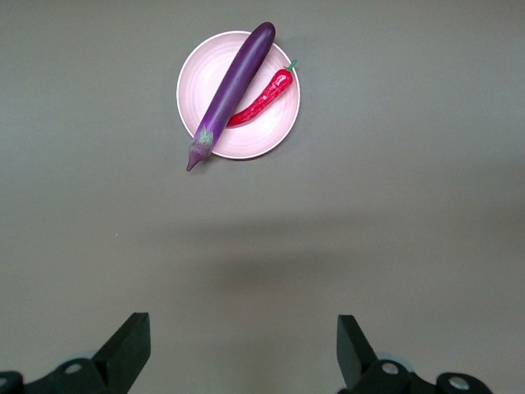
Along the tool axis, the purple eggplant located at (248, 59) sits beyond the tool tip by 33 cm.
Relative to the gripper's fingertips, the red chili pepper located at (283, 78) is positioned 4 cm right, 22 cm up and 35 cm forward.
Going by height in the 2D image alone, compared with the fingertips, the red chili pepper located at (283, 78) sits higher.
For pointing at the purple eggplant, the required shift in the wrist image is up.
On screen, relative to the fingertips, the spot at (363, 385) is lower.
